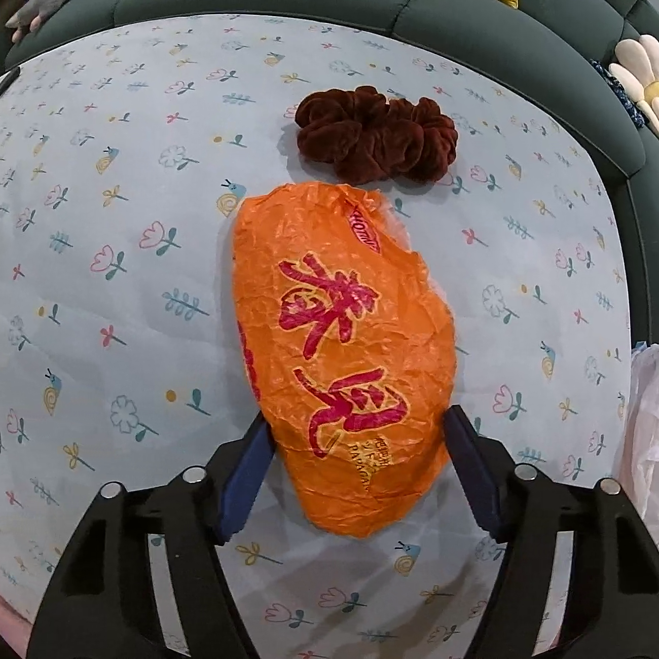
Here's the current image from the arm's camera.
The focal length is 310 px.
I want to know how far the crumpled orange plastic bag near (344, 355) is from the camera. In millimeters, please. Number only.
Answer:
99
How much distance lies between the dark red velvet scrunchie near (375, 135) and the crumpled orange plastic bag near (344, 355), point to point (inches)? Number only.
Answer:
4.3
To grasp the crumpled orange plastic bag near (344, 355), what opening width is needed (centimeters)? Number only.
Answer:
7.7
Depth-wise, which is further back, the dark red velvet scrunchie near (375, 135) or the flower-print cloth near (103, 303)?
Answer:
dark red velvet scrunchie
